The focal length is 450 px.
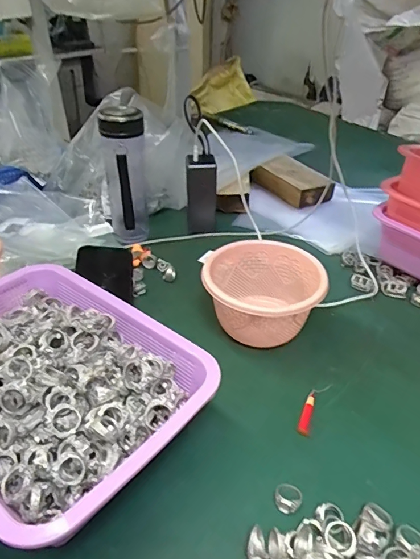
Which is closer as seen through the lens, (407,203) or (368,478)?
(368,478)

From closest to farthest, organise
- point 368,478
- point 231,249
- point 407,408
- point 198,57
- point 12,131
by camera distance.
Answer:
point 368,478 < point 407,408 < point 231,249 < point 12,131 < point 198,57

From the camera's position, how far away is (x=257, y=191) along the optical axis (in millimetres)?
916

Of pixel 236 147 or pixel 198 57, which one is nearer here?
pixel 236 147

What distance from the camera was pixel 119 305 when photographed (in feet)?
1.725

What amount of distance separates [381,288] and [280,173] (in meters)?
0.389

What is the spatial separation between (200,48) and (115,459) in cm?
274.4

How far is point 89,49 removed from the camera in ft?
7.353

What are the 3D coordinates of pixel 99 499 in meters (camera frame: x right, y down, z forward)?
(-0.079, 0.158, 0.319)

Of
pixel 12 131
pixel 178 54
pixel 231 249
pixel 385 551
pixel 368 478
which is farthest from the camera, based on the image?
pixel 178 54

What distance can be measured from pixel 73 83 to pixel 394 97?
1536mm

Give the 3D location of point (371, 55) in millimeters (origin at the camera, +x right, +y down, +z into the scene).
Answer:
(680, -940, 1869)

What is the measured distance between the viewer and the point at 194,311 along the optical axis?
0.634 m

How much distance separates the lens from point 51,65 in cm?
86.9

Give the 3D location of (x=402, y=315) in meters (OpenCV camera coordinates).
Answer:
(0.269, 0.051, 0.623)

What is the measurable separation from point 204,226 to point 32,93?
1.541 ft

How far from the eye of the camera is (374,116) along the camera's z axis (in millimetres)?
2031

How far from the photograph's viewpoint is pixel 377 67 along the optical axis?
191.9cm

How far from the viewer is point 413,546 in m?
0.361

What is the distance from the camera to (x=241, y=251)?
596 millimetres

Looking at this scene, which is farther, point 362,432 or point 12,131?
point 12,131

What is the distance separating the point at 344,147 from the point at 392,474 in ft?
2.727

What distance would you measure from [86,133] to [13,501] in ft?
2.083
